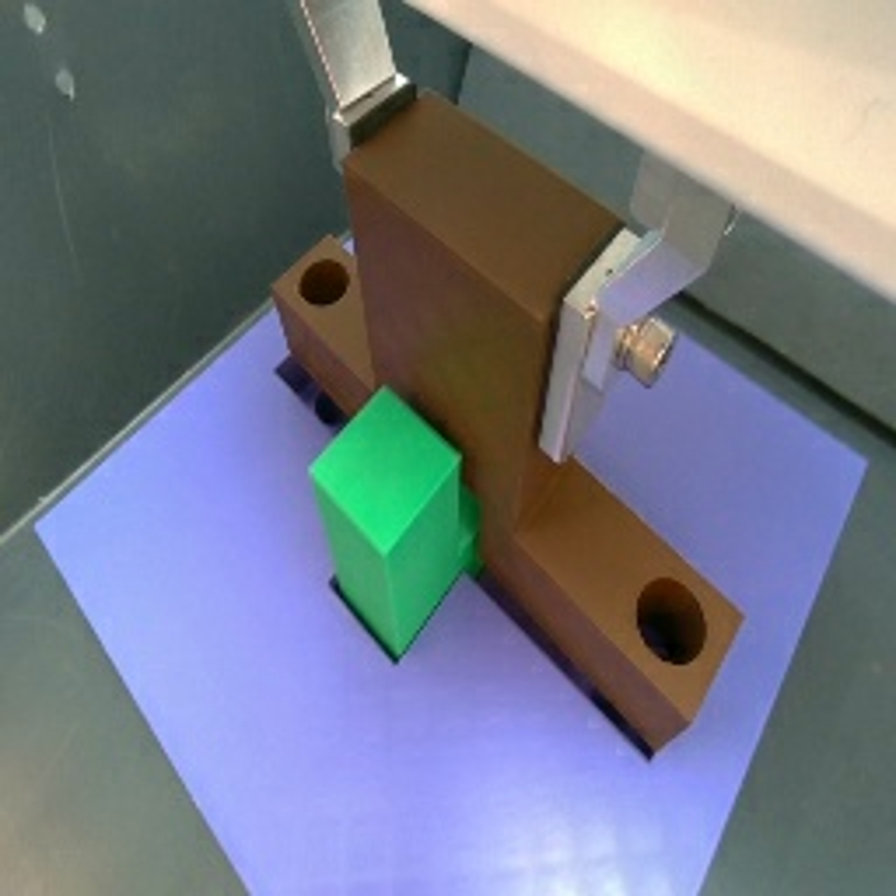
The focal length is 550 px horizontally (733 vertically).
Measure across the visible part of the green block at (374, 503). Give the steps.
Physical size ≈ 5.7 cm
Edge pixels: (322, 451), (450, 580)
Apparent size = √((450 − 322)² + (580 − 451)²) = 182 px
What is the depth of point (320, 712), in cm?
17.4
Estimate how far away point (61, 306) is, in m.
0.255
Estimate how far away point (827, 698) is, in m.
0.226
